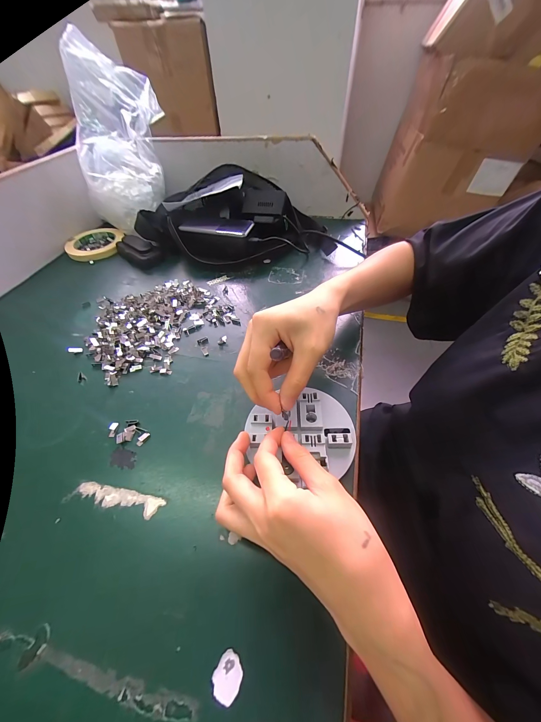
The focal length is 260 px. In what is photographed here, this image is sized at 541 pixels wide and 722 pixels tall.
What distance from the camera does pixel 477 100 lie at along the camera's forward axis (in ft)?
2.923

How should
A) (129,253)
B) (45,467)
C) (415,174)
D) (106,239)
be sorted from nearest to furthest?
1. (45,467)
2. (129,253)
3. (106,239)
4. (415,174)

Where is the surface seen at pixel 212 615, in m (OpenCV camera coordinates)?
(-0.040, 0.178, 0.183)

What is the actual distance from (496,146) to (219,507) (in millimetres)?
1477

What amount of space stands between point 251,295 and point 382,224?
1073 mm

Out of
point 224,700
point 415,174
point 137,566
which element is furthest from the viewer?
point 415,174

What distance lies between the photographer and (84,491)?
0.779 feet

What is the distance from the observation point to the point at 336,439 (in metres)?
0.236

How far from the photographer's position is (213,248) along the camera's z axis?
18.40 inches

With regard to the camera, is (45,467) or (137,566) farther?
(45,467)

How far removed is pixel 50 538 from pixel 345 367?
0.319m

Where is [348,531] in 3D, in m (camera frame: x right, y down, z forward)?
(0.047, 0.103, 0.159)

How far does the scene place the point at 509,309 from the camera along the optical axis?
8.36 inches

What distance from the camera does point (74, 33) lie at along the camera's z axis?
378 mm

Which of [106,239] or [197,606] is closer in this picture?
[197,606]

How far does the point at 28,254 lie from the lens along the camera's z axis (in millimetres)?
490

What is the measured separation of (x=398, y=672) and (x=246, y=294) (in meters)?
0.395

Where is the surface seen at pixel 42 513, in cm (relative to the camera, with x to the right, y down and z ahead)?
(-19.7, 13.2, 22.6)

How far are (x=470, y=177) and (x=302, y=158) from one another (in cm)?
100.8

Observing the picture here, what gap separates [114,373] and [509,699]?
1.423ft

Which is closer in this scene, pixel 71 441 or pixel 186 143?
pixel 71 441

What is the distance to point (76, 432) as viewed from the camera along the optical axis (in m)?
0.274

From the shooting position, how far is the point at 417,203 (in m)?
1.108
